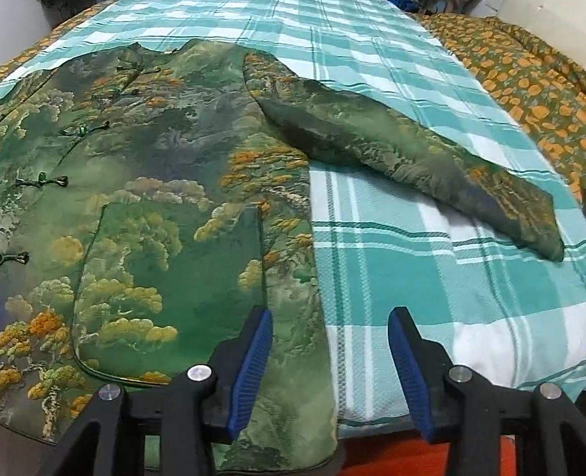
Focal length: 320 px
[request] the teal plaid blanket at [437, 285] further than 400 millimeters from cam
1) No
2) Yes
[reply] 1
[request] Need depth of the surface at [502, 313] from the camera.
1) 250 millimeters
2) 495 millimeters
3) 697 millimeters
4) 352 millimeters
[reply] 1
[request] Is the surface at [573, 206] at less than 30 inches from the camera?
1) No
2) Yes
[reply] 2
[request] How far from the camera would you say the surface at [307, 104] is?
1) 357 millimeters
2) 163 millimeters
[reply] 1
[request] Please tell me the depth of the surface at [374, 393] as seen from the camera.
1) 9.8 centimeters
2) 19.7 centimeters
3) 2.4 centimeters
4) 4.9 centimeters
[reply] 2
